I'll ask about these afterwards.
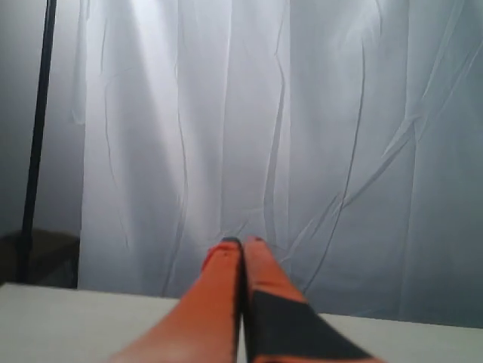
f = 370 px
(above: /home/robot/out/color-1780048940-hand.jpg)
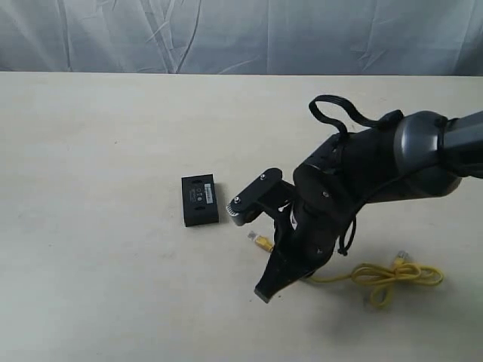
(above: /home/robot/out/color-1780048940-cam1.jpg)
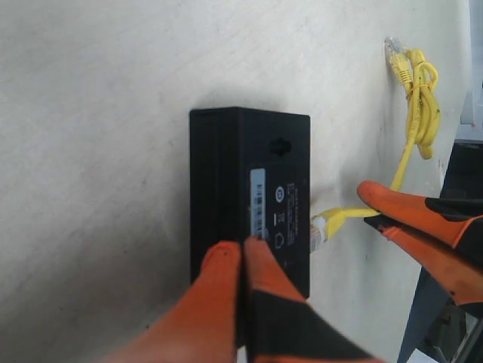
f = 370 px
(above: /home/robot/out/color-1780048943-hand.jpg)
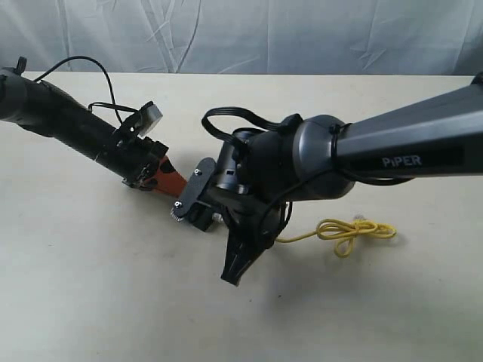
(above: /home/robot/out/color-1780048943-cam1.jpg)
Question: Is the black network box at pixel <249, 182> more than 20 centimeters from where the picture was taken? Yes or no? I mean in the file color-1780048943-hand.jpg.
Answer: no

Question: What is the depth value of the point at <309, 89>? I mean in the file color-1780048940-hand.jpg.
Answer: Its depth is about 79.9 centimeters.

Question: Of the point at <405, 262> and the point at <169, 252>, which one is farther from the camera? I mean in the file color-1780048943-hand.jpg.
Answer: Probably the point at <405, 262>.

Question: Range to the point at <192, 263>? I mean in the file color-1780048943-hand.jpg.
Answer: It's roughly 14.0 centimeters from the lens.

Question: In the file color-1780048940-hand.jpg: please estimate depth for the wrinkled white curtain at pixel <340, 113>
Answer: About 80.2 centimeters from the camera.

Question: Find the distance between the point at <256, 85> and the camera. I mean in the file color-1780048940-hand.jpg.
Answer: 79.9 centimeters from the camera.

